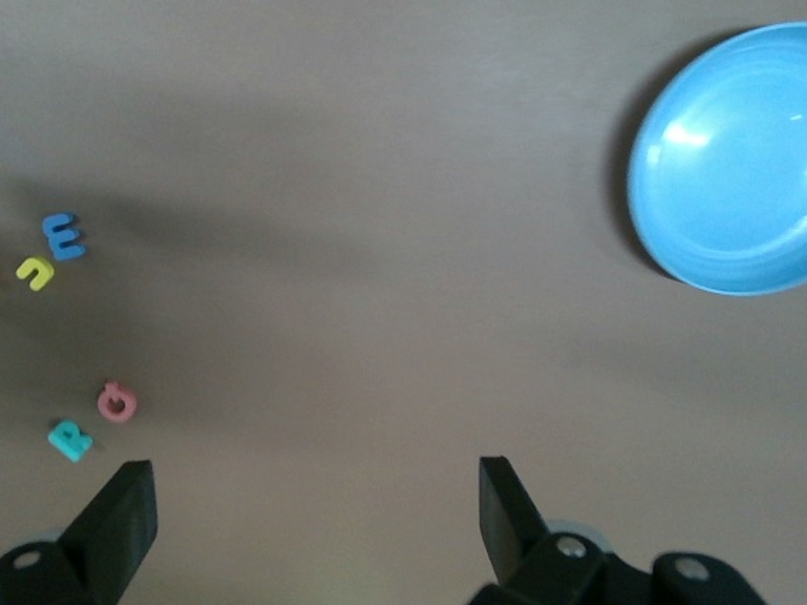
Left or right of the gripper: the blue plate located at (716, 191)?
right

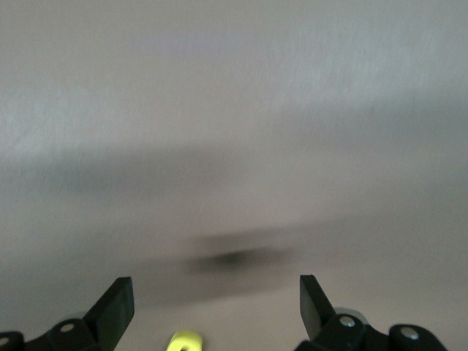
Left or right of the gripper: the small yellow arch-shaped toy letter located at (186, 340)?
left

